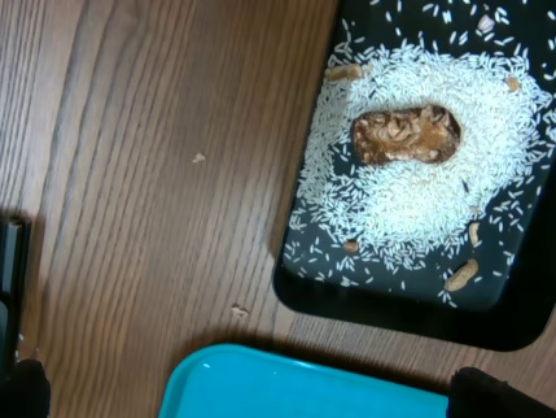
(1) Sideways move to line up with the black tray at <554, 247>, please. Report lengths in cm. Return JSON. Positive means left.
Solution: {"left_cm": -21.0}
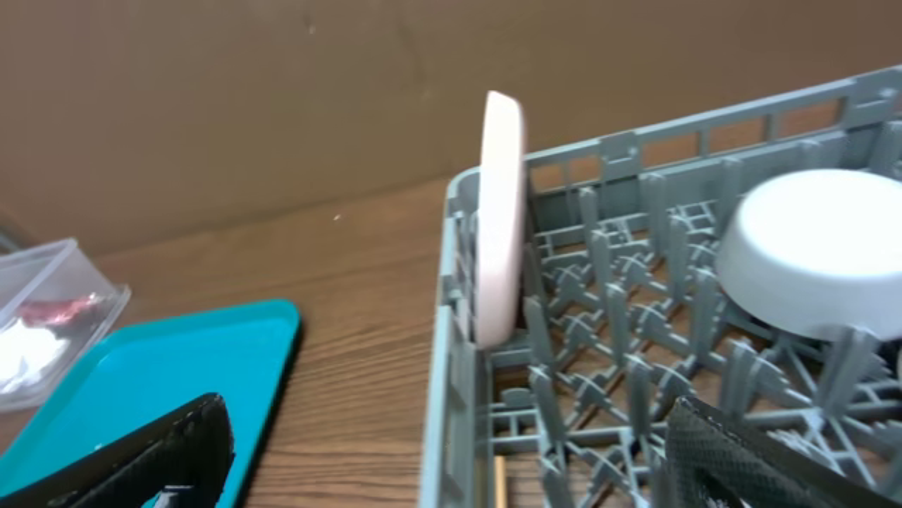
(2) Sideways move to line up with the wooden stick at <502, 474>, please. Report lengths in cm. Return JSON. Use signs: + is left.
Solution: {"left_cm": -3.6}
